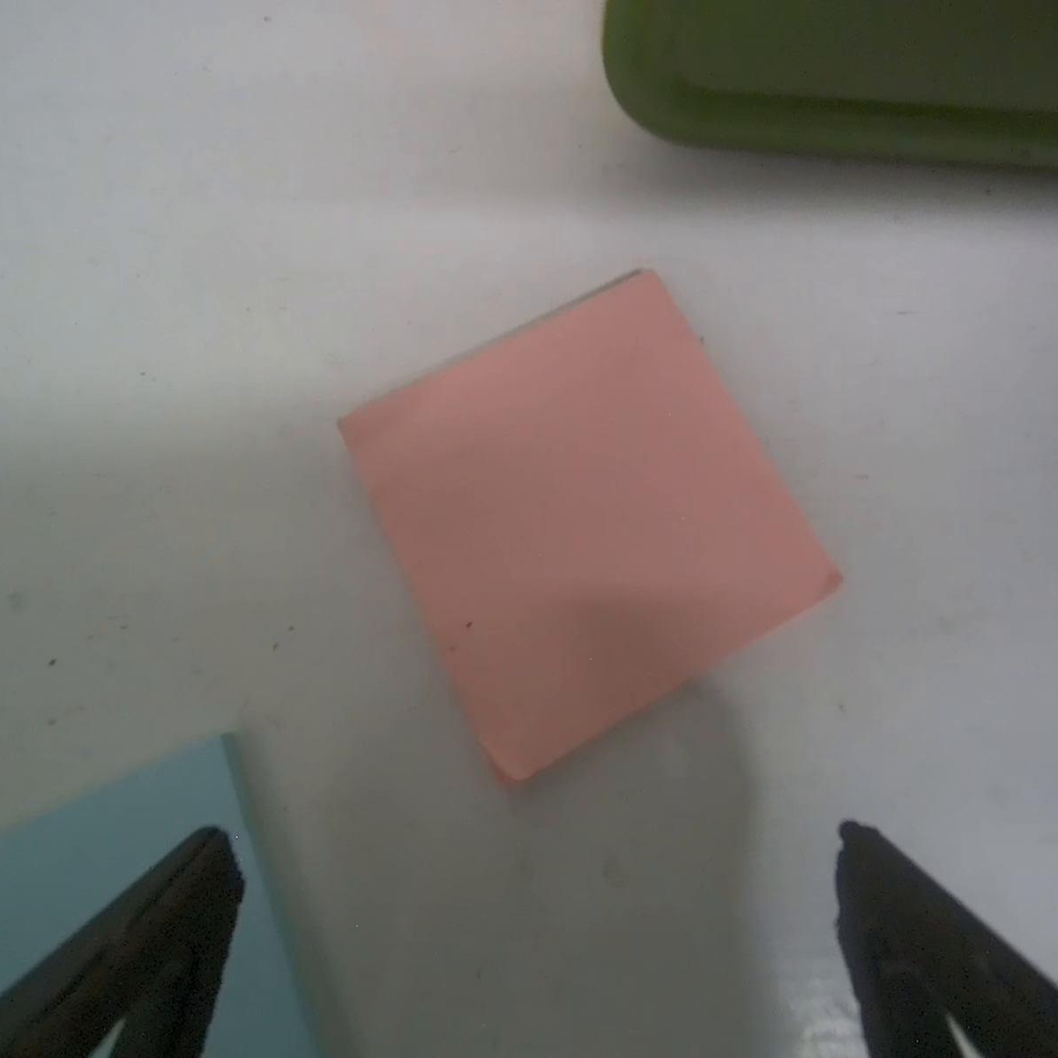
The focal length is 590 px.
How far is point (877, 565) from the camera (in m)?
0.123
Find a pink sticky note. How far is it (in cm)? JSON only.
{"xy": [602, 538], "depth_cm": 12.3}
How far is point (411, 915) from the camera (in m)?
0.110
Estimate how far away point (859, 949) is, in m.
0.088
